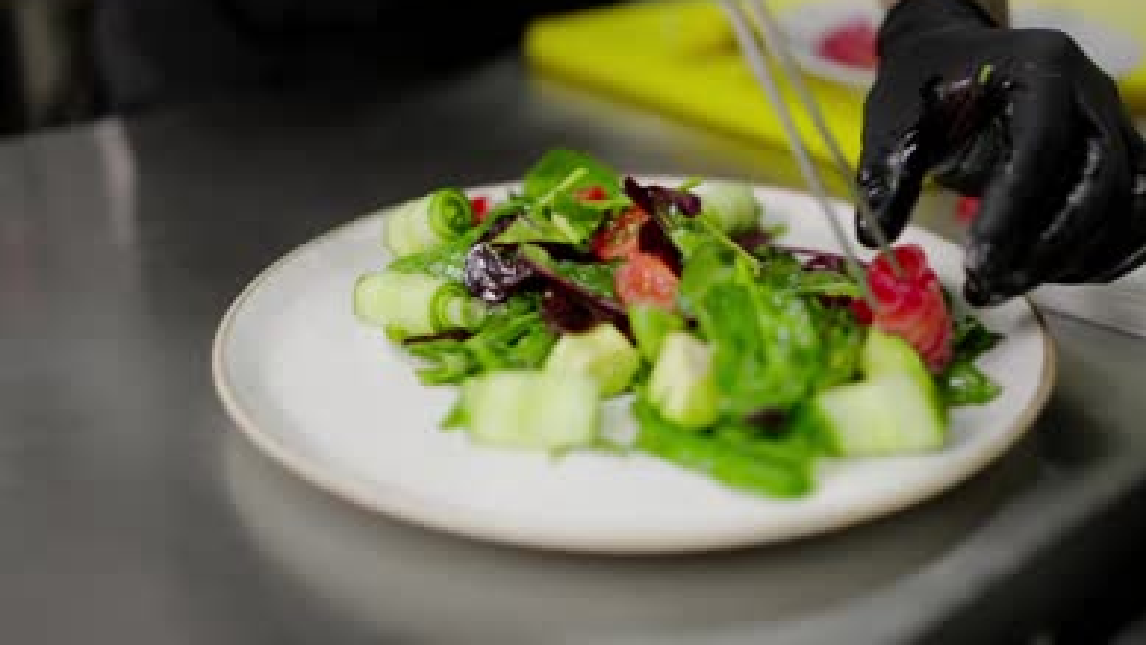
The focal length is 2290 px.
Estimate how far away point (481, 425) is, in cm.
73.1
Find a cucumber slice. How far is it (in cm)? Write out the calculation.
Location: (882, 416)
Edges: (820, 416), (947, 419)
Apparent size = √((947 - 820)² + (419 - 416)²) = 127 px
True size ≈ 3.9 cm
Distance from the camera = focal length · true size / apparent size = 2290 · 3.9 / 127 = 70.3 cm
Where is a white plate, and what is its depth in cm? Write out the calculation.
Location: (531, 493)
Edges: (219, 393), (1009, 446)
Apparent size = √((1009 - 219)² + (446 - 393)²) = 792 px
True size ≈ 25.0 cm
Distance from the camera = focal length · true size / apparent size = 2290 · 25.0 / 792 = 72.3 cm
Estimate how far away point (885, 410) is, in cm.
71.2
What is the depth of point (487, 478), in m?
0.710
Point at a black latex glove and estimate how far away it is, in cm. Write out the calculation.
Location: (1009, 148)
Edges: (879, 36), (1144, 260)
Apparent size = √((1144 - 879)² + (260 - 36)²) = 347 px
True size ≈ 12.0 cm
Distance from the camera = focal length · true size / apparent size = 2290 · 12.0 / 347 = 79.2 cm
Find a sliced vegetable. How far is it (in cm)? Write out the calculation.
Location: (726, 457)
Edges: (640, 428), (811, 484)
Apparent size = √((811 - 640)² + (484 - 428)²) = 180 px
True size ≈ 5.5 cm
Distance from the camera = focal length · true size / apparent size = 2290 · 5.5 / 180 = 70.0 cm
